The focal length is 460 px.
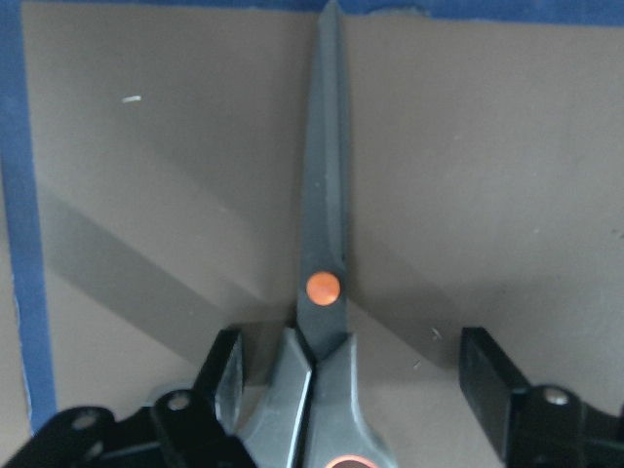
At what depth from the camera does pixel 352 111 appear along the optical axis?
5.24 inches

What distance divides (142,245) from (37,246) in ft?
0.105

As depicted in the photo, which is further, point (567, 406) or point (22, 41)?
point (22, 41)

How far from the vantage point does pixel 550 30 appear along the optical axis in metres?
0.130

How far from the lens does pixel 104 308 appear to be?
14.3 cm

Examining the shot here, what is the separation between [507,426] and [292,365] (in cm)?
6.2

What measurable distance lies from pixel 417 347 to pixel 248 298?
0.187 ft

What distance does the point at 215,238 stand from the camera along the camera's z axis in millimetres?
140

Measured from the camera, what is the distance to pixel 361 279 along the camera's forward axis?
143 millimetres

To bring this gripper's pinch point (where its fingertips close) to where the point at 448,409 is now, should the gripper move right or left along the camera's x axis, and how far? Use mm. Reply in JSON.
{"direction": "right", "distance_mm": 32}

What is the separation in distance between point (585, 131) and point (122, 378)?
0.164 metres

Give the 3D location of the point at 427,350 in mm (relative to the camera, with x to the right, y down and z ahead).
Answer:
(35, 38, 148)

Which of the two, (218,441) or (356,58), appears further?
(356,58)

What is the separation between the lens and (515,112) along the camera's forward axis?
0.440 ft

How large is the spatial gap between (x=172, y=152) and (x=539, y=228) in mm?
114

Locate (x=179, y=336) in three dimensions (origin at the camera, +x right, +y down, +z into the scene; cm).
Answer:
(-4.5, 3.3, 14.6)

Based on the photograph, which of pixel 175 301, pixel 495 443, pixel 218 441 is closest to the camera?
pixel 218 441

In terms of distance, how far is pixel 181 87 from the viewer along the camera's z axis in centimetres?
13.1

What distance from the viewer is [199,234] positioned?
13.9 cm

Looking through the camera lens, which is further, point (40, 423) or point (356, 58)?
point (40, 423)

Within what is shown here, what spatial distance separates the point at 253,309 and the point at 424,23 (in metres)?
0.099

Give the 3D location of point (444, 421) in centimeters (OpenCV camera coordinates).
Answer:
(4.2, 6.4, 15.4)

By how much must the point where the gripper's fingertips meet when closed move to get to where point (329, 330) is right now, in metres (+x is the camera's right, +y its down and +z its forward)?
(-0.009, -0.009, -0.018)

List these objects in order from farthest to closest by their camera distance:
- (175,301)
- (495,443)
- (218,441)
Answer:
(175,301) → (495,443) → (218,441)

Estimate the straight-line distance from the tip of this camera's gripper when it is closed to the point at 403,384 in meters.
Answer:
0.022

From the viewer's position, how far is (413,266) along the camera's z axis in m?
0.143

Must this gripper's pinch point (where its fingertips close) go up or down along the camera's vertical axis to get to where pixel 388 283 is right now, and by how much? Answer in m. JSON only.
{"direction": "up", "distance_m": 0.023}
